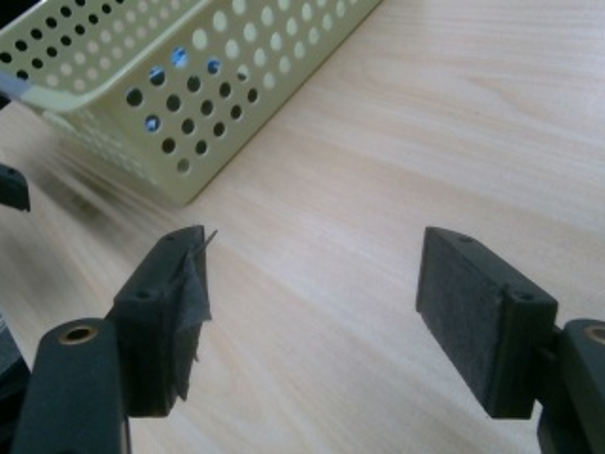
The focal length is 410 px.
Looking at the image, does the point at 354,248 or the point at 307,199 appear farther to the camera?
the point at 307,199

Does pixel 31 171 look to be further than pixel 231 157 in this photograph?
Yes

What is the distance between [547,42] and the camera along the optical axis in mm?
223

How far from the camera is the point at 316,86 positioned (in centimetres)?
26.4

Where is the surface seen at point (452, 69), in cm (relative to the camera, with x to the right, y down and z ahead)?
(8.3, -8.8, 23.4)

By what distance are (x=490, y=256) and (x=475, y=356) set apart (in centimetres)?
2.0

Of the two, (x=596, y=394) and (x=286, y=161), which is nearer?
(x=596, y=394)

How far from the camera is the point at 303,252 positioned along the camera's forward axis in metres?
0.191

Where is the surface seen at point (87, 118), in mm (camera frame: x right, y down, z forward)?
(-104, -53, 192)

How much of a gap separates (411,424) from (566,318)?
0.206 feet

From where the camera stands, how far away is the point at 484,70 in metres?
0.226

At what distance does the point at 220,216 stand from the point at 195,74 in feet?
0.243

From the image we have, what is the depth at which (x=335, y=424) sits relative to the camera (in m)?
0.144

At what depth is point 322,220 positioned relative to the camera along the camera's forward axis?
0.199 m

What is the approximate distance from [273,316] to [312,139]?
0.354 feet

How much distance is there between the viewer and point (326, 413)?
0.147 metres

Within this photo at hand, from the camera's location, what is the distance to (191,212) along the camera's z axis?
0.757 ft

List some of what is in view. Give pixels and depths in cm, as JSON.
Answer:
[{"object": "basket", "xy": [188, 86], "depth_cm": 21.2}]
